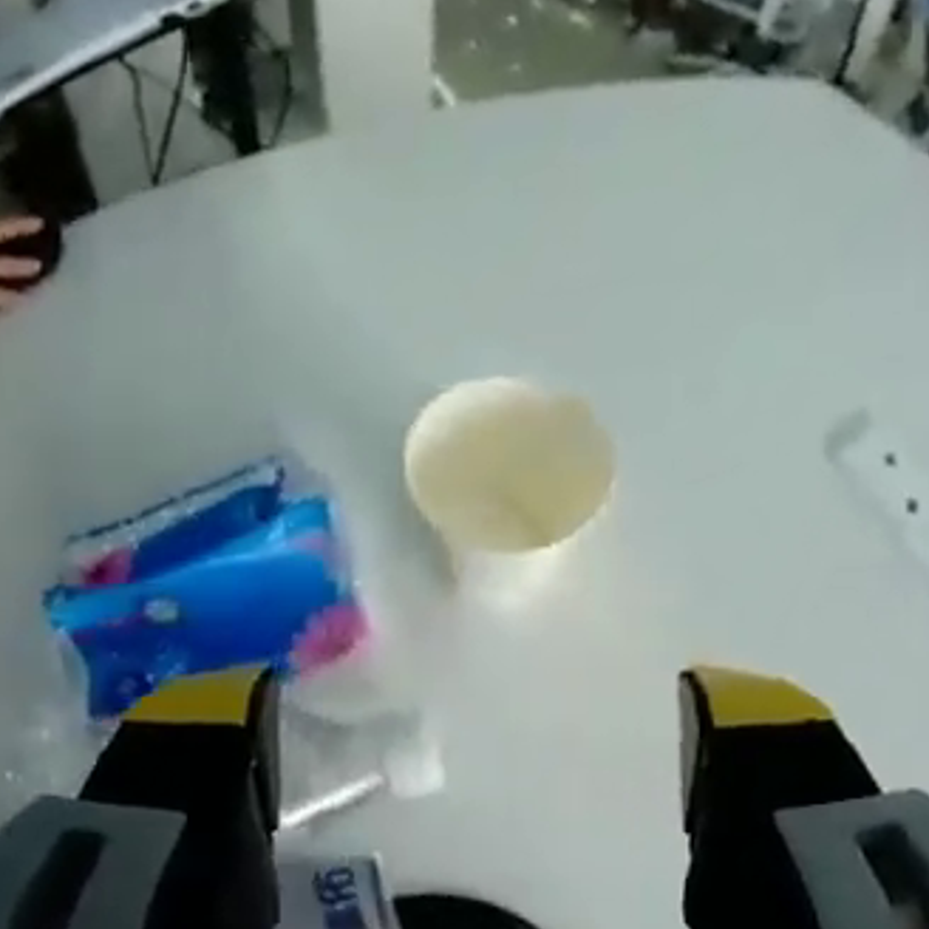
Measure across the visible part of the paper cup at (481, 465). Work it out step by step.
Physical span ≈ 7.1 cm
Edges: (406, 465), (613, 465)
Span in pixels = 613 - 406 = 207 px
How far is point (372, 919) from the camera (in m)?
0.13
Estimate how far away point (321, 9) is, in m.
1.46
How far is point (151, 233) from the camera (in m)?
0.40
